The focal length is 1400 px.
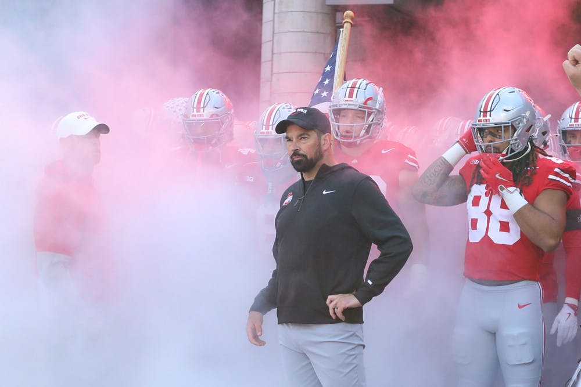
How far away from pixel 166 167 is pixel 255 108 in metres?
11.7

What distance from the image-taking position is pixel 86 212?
8133 millimetres

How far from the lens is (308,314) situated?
5344 millimetres

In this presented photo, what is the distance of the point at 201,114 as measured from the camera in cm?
909

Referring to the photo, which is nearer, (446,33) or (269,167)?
(269,167)

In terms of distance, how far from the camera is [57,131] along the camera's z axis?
8.33 meters

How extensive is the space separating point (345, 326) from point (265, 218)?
2982 mm

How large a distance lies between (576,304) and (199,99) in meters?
3.51

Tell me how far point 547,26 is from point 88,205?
10.9m

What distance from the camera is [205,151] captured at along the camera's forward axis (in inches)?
361

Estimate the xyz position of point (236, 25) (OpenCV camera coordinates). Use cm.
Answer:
(-90, -280, 2323)

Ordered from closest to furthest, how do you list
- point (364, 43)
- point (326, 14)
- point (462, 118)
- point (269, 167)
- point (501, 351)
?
point (501, 351) < point (269, 167) < point (462, 118) < point (326, 14) < point (364, 43)

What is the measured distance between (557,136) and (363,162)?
6.55 feet

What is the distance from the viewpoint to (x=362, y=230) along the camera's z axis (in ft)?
17.6

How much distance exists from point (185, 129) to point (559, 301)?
9.20ft

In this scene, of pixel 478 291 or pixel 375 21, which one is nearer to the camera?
pixel 478 291

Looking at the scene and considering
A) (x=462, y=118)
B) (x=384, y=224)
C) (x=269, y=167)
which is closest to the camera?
(x=384, y=224)

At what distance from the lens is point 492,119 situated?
21.6 feet

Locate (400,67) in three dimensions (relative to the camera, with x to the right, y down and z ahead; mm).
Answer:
(1649, -1888, 20922)

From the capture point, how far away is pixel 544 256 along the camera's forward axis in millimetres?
7168

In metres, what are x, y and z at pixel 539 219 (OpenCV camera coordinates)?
(1.08, 0.11, 6.05)

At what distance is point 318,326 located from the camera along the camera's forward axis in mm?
5332
